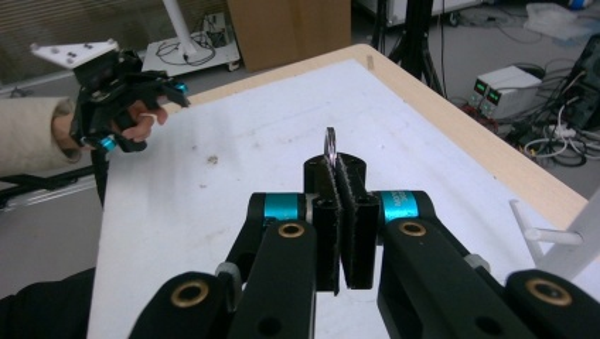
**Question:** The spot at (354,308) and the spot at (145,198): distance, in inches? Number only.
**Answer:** 13.0

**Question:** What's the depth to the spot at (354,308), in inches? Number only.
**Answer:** 11.9

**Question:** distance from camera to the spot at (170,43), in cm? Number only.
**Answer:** 237.5

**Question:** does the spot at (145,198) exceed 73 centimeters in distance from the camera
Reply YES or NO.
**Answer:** NO

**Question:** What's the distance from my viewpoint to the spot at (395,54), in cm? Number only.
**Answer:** 151.2

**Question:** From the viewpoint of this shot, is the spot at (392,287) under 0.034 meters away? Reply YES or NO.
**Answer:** NO

